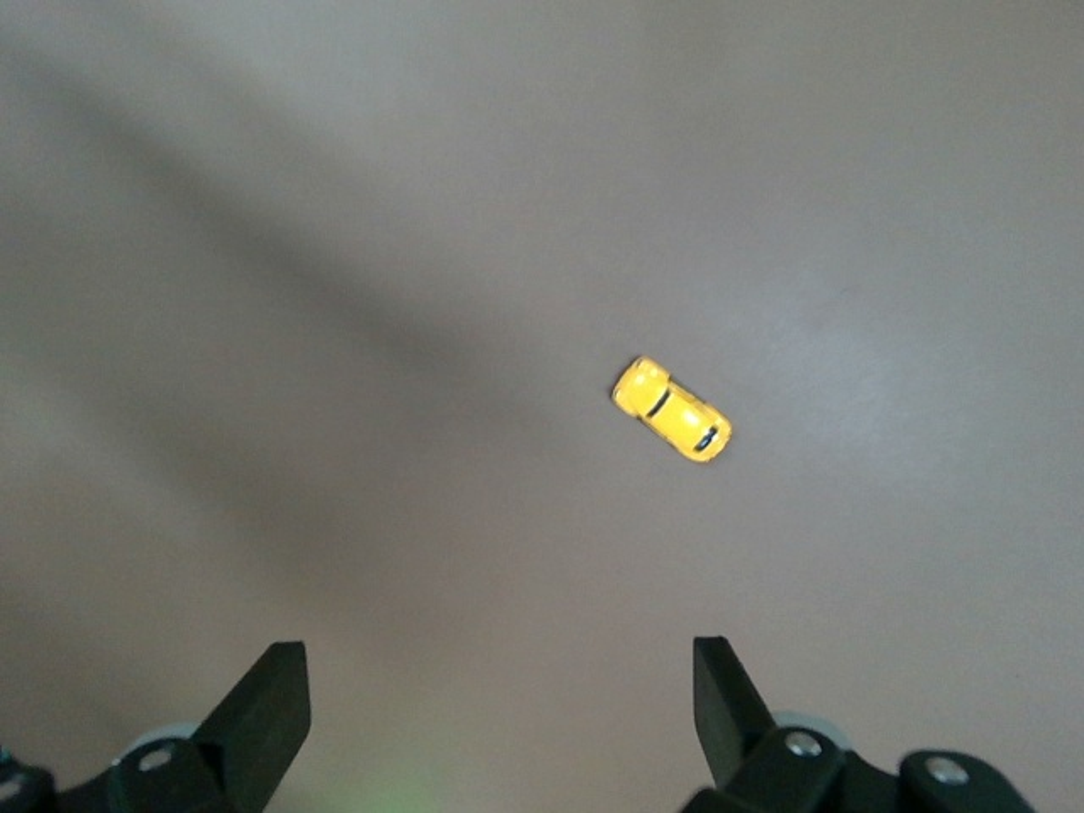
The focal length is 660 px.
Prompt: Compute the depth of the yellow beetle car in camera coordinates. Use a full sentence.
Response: The yellow beetle car has a depth from the camera of 54.4 centimetres.

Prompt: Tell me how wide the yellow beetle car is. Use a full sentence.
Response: The real width of the yellow beetle car is roughly 4.4 centimetres.

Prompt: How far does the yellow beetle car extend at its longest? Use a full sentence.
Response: The longest visible dimension of the yellow beetle car is 10.3 centimetres.

